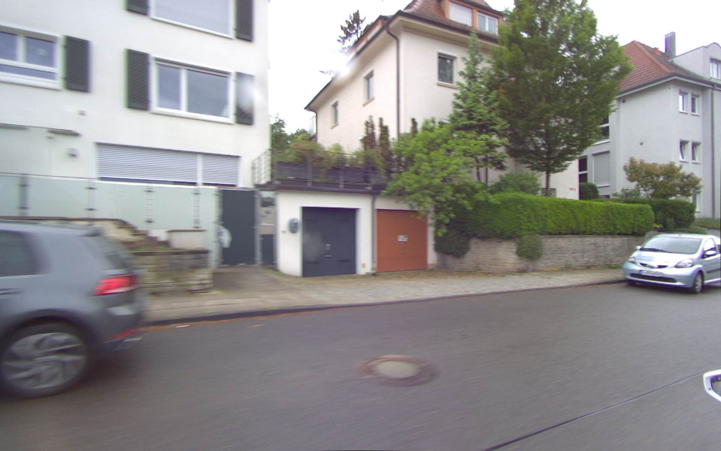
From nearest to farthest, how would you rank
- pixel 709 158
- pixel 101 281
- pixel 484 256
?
pixel 101 281 < pixel 484 256 < pixel 709 158

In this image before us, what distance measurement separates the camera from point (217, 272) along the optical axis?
9486 mm

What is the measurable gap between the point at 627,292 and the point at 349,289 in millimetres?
6599

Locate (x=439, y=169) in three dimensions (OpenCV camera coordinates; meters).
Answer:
(2.78, -2.05, 13.45)

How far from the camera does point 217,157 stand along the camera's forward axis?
42.4 ft

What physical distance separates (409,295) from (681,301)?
5761 millimetres

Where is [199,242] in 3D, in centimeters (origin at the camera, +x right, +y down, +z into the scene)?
(-360, 29, 811)

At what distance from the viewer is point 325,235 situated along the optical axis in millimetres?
12329

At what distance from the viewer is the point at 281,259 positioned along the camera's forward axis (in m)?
11.3

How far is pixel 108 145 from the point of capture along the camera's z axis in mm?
11348

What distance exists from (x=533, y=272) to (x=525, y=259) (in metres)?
0.77

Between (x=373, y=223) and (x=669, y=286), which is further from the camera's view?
(x=373, y=223)

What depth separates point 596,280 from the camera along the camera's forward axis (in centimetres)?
1045

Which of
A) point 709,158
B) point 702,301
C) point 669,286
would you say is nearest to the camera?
point 702,301

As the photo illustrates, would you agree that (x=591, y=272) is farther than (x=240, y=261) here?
Yes

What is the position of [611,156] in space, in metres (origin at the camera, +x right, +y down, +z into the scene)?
(16.30, -4.52, 24.28)

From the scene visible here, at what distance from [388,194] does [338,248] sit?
260cm

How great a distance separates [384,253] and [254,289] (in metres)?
6.53

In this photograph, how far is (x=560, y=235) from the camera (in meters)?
13.0

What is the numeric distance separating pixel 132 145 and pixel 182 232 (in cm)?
561

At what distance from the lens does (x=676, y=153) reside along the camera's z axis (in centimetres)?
2224

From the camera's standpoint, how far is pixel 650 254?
392 inches

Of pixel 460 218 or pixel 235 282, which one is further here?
pixel 460 218
